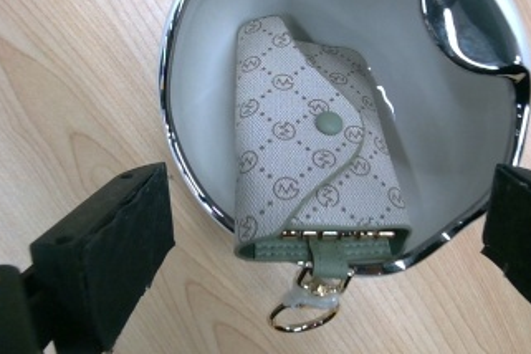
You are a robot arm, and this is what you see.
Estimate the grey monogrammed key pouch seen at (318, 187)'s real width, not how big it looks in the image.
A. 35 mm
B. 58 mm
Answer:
B. 58 mm
